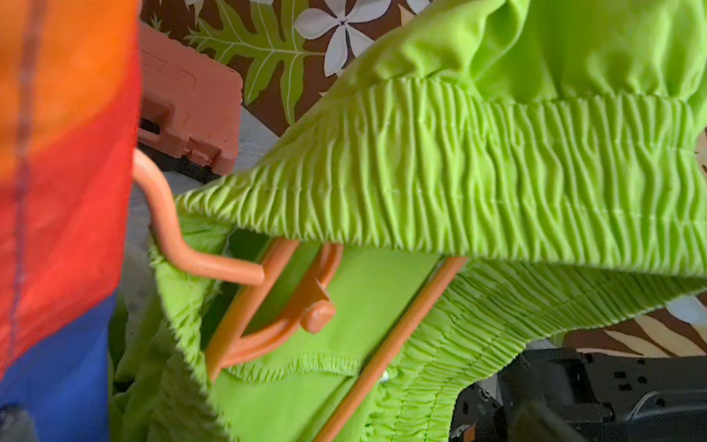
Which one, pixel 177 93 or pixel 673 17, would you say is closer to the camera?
pixel 673 17

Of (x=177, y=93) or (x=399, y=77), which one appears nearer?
(x=399, y=77)

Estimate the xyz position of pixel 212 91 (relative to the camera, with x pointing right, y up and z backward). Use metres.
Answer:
(-0.180, 0.154, -0.578)

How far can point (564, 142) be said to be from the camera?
6.06 inches

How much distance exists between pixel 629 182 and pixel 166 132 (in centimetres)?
44.0

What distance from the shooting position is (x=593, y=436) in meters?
0.43

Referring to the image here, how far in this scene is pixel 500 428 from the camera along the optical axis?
490 mm

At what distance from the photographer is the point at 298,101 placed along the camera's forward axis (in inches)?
29.41

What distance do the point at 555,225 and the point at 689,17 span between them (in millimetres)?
75

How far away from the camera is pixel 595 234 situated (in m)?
0.15

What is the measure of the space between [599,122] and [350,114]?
0.07 meters

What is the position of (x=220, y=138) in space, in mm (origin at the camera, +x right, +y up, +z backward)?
(-154, 89, -533)

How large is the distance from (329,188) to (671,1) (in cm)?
11.7

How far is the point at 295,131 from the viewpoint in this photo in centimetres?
14.8

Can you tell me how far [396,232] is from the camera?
5.27 inches

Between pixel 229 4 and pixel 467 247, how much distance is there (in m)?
0.69

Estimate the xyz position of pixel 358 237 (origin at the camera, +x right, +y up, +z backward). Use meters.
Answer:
(0.000, -0.003, -0.133)

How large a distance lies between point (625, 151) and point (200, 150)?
44.0 cm

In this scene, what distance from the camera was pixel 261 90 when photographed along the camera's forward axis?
0.76 m

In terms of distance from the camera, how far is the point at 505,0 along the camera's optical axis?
0.14 metres
